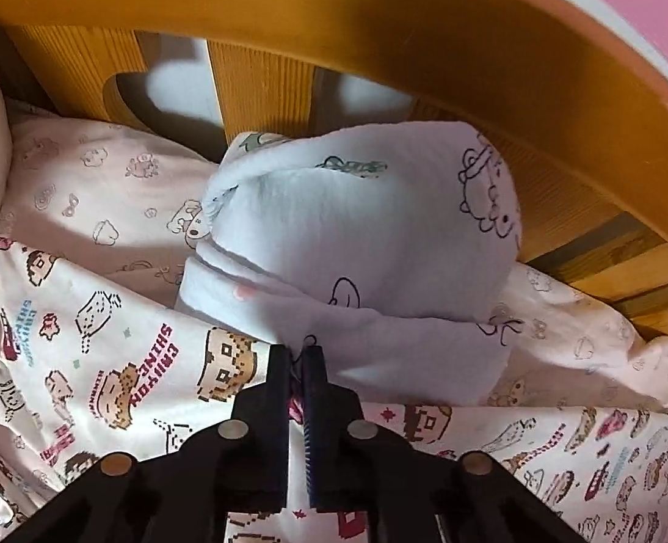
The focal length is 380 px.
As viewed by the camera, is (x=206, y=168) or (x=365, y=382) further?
(x=206, y=168)

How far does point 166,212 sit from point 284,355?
131mm

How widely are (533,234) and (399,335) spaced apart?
0.410 ft

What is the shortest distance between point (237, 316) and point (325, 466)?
7.5cm

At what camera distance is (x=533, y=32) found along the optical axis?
0.296 ft

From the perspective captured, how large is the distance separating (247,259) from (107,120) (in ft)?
0.595

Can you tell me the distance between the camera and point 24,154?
0.649ft

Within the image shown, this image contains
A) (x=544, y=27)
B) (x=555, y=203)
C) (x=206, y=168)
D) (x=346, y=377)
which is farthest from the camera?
(x=206, y=168)

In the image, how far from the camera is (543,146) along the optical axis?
136 mm

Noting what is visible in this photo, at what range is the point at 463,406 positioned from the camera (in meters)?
0.144

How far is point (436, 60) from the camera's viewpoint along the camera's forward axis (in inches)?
4.58

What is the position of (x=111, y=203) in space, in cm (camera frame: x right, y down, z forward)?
(-13.5, -4.1, 19.7)

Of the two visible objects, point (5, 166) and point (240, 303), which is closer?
point (240, 303)

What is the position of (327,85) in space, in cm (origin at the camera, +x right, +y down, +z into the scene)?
(-0.1, -8.5, 15.6)

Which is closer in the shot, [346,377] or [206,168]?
[346,377]

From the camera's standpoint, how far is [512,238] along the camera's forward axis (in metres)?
0.121

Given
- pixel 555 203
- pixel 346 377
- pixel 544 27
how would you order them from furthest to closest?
1. pixel 555 203
2. pixel 346 377
3. pixel 544 27

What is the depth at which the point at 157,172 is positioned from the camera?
20.4 cm

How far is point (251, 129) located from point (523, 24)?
0.142m

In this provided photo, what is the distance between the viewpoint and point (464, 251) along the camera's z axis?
0.411ft

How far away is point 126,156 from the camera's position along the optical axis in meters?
0.204

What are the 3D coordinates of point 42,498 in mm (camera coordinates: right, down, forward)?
(-191, 161, 161)

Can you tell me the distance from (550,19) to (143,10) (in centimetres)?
15.6
